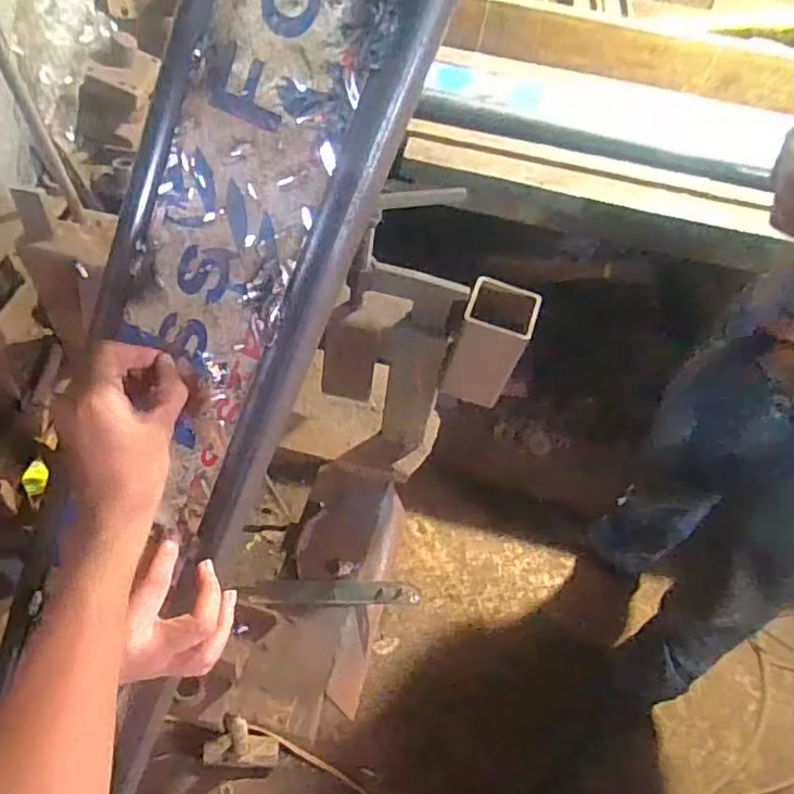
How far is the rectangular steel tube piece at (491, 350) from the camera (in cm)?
60.5
